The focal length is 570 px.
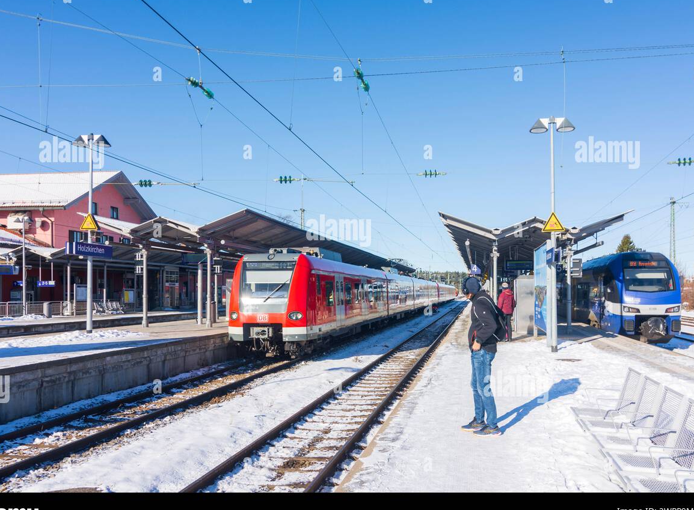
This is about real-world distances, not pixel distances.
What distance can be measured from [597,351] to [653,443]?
31.4 ft

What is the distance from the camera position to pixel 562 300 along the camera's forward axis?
27409mm

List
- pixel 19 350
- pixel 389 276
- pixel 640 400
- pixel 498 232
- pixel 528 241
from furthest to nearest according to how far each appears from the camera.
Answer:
1. pixel 389 276
2. pixel 528 241
3. pixel 498 232
4. pixel 19 350
5. pixel 640 400

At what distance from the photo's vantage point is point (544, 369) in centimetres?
1231

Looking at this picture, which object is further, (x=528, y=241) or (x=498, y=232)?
(x=528, y=241)

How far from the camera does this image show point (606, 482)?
5.30 metres

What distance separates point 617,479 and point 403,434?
9.01ft

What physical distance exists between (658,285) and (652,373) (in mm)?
9201

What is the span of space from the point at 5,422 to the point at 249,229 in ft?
39.6

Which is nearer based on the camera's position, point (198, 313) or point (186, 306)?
point (198, 313)

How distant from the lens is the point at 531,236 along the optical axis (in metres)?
19.9

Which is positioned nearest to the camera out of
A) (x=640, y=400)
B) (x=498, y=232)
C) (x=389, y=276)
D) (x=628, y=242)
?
(x=640, y=400)

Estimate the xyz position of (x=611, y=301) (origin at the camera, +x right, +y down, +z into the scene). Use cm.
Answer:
(934, 164, 2029)

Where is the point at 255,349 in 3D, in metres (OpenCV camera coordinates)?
(-2.45, 2.54, 15.15)

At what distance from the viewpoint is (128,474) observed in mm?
5818

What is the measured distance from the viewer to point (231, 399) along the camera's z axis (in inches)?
395

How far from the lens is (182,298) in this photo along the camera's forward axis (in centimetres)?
4161

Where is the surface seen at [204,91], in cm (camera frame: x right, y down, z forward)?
(-294, -339, 1178)

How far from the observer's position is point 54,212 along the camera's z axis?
34.5 metres

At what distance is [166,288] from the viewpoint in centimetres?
3874

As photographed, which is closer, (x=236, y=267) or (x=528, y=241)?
(x=236, y=267)
